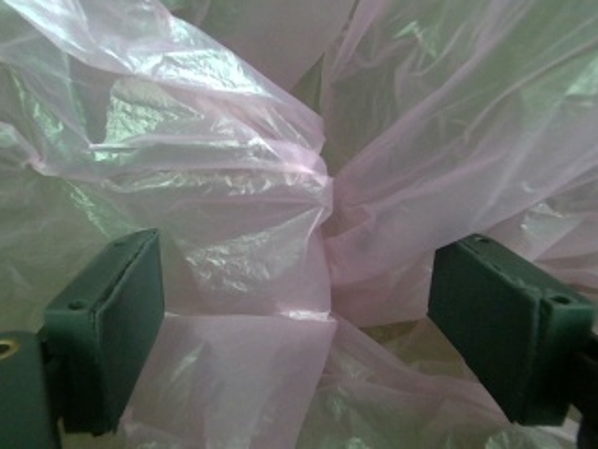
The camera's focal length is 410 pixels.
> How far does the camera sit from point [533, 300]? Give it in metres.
0.070 m.
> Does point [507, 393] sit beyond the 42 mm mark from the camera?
Yes.
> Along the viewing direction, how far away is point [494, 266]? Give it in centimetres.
8.0 cm.
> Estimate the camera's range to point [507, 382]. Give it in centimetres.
7.5 cm.
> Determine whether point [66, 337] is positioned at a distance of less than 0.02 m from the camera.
No.
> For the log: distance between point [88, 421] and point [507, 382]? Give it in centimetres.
7.2 cm.
